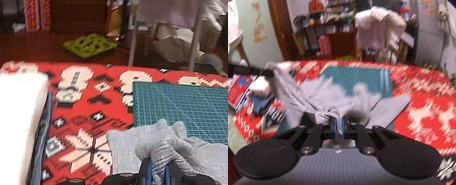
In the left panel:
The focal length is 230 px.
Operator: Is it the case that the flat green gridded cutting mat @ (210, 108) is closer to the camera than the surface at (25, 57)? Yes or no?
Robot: yes
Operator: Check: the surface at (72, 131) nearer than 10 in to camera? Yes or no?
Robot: no
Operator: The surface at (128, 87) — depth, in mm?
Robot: 475 mm
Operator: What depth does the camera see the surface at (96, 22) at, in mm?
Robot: 1880 mm
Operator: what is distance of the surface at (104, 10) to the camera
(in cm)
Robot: 181.5 cm
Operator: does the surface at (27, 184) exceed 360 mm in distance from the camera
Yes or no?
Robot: no
